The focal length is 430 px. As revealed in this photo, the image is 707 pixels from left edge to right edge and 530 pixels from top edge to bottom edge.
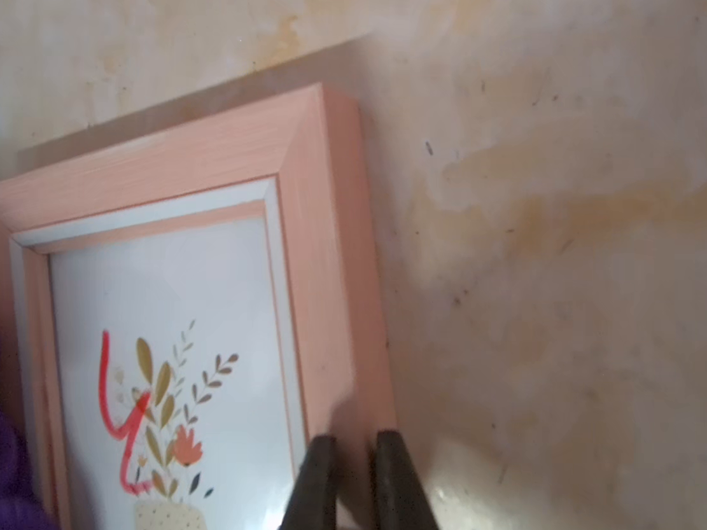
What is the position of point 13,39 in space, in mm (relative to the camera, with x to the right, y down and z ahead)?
(-138, -86, 166)

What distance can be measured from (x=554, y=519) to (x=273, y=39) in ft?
0.443

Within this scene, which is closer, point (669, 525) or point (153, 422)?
point (669, 525)

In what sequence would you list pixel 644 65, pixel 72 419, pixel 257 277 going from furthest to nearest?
pixel 72 419
pixel 257 277
pixel 644 65

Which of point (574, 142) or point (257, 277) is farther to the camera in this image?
point (257, 277)

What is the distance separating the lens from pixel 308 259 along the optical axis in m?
0.104

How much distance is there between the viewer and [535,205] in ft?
0.321

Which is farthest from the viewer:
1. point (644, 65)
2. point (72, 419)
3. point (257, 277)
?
point (72, 419)

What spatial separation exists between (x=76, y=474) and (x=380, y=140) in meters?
0.149

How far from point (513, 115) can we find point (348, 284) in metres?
0.053

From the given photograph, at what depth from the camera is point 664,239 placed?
0.090m

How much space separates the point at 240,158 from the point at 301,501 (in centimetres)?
7.3

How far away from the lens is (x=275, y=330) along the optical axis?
0.390ft

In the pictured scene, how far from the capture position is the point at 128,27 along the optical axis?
14.1 cm

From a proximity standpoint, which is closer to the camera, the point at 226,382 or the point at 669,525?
the point at 669,525

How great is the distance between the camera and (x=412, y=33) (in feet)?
0.344

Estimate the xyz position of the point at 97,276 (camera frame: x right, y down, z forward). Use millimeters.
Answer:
(-86, 3, 143)

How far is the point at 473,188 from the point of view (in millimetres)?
102

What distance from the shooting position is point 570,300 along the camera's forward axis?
0.097m

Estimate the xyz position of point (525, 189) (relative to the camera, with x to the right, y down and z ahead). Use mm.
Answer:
(40, -17, 98)

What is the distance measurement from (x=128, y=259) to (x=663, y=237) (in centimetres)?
14.4

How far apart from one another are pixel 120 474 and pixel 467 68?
15.7 centimetres

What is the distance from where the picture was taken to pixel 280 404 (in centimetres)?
12.0
